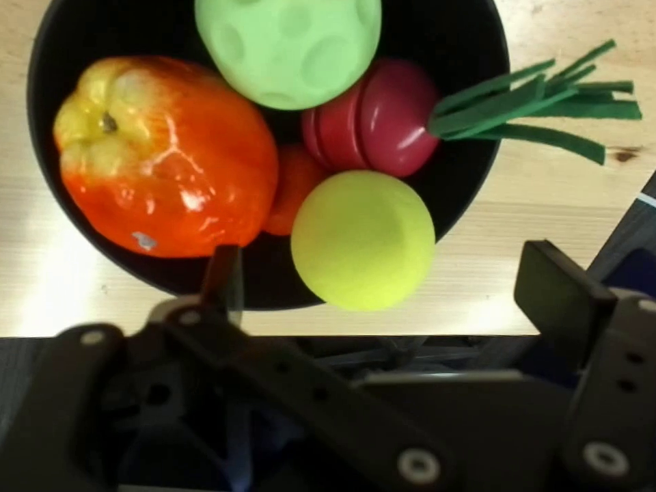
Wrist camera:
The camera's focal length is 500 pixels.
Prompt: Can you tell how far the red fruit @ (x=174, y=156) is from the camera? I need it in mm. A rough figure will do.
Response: 161 millimeters

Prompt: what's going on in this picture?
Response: a robot gripper is over a dark bowl holding toy produce and a couple of round, ball-like things, on a pale wooden surface.

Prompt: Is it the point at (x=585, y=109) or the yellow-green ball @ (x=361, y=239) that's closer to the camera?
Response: the point at (x=585, y=109)

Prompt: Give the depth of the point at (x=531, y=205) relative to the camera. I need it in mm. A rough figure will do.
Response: 311 millimeters

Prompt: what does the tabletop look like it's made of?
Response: light-coloured wood

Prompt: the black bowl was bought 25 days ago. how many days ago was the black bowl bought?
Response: the black bowl was bought 25 days ago.

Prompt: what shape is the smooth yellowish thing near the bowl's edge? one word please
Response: round

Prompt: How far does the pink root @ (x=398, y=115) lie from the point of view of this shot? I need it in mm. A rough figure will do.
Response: 196 millimeters

